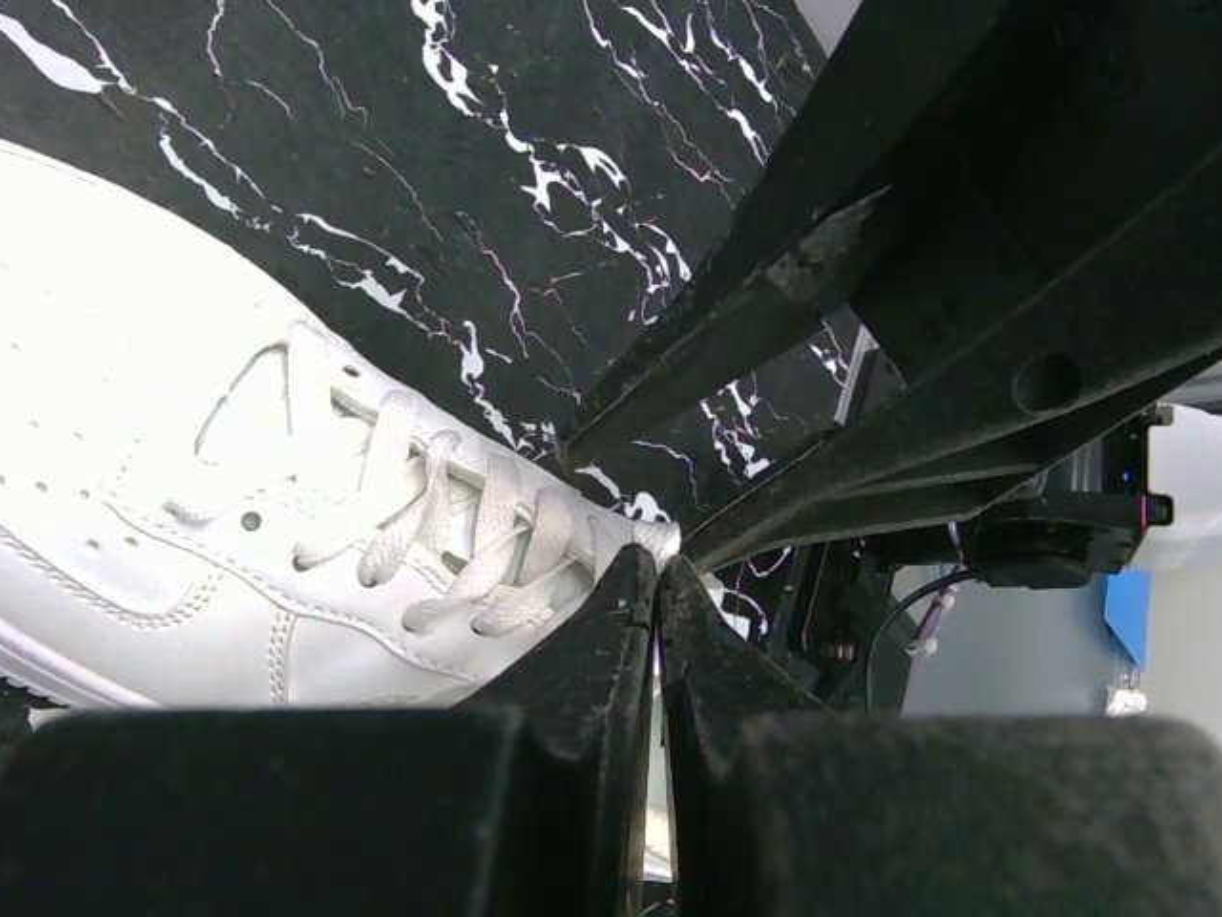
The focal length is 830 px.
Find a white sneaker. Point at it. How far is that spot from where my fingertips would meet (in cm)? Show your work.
Where the fingertips would meet: pixel (653, 565), depth ≈ 14.9 cm
White sneaker: pixel (195, 524), depth ≈ 16.3 cm
Forward = object depth - fingertip depth = 16.3 - 14.9 = 1.4 cm
Right of the fingertips ≈ -9.1 cm
Down from the fingertips ≈ -0.6 cm
Total distance = √(forward² + right² + down²) = √(1.4² + (-9.1)² + (-0.6)²) = 9.2 cm
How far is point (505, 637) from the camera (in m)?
0.180
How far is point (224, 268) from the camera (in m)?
0.178
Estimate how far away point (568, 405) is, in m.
0.323
